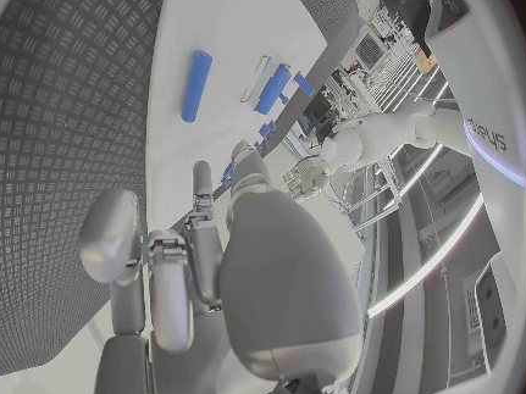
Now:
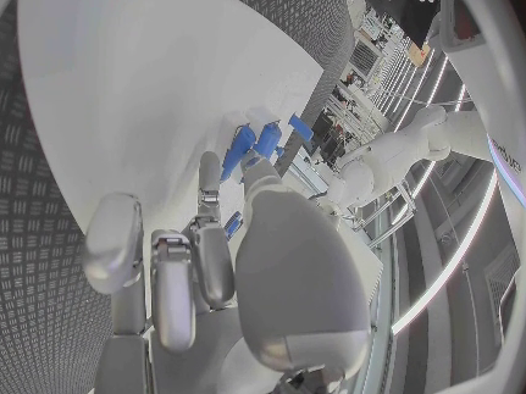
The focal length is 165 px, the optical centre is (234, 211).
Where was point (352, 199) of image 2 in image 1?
[341, 161]
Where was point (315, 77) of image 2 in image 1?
[319, 47]
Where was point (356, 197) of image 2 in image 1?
[345, 159]
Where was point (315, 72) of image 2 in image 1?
[319, 42]
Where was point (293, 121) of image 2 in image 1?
[298, 79]
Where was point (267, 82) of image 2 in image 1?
[284, 33]
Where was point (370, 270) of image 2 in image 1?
[352, 252]
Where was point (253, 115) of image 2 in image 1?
[271, 53]
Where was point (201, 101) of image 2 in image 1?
[244, 26]
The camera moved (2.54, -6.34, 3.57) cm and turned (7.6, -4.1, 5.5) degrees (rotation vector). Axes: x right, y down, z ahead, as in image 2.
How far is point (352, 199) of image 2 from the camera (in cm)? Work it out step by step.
In image 1: (341, 161)
Lens distortion: too large to triangulate
Depth by eye ≈ 32.2 cm
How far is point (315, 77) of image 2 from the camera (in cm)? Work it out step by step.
In image 1: (319, 47)
Lens distortion: too large to triangulate
Depth by eye ≈ 23.2 cm
